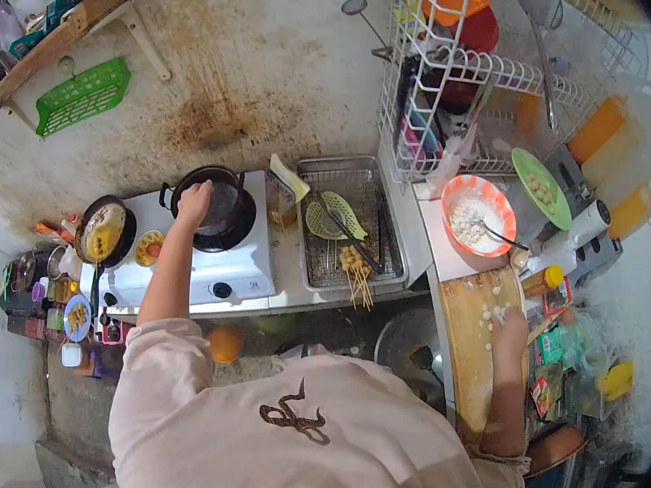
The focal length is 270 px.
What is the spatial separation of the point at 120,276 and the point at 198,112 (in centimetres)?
56.2

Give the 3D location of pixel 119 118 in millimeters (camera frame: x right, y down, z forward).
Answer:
(-552, -349, 528)

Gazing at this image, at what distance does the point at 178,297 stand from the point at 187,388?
203 millimetres

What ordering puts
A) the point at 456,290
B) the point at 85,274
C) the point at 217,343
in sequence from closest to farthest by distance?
1. the point at 456,290
2. the point at 85,274
3. the point at 217,343

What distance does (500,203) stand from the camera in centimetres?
51.1

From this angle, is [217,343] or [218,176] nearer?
[218,176]

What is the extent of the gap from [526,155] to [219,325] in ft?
4.427

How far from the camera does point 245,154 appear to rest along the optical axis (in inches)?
31.14

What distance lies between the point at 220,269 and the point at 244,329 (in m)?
0.662

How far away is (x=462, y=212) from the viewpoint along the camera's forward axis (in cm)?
55.6

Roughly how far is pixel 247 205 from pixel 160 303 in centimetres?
46.1

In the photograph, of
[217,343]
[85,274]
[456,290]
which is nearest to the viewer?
[456,290]

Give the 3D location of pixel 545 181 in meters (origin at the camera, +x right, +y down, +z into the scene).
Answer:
(0.500, -0.135, 0.452)

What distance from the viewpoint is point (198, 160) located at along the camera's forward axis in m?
0.771

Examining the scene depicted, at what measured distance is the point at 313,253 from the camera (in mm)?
777

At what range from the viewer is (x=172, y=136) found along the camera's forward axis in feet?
2.146

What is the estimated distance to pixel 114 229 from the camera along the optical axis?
0.710 meters

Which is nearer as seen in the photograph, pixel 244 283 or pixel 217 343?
pixel 244 283

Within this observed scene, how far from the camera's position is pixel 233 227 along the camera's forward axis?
2.377 ft

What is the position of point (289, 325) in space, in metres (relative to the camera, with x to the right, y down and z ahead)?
(-0.168, 0.395, 1.282)

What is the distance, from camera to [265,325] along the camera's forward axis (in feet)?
4.090

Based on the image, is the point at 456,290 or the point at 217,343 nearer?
the point at 456,290

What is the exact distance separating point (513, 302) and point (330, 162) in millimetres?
695
